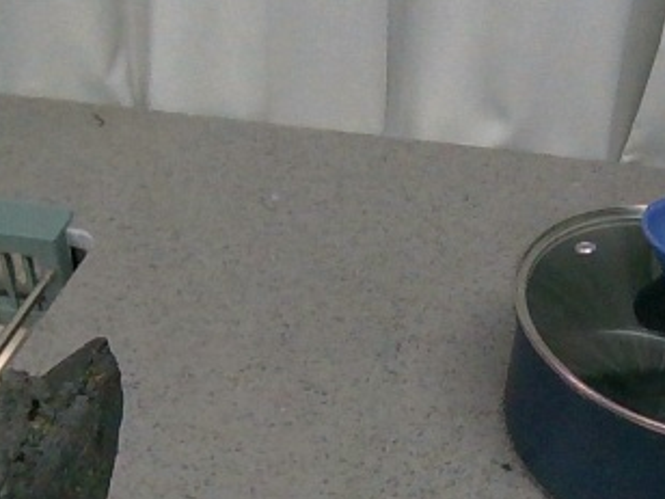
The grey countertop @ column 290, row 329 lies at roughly 0.523 m from the camera.
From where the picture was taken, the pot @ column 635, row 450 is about 0.360 m away.
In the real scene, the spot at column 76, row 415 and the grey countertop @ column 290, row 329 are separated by 0.437 m, point to point.
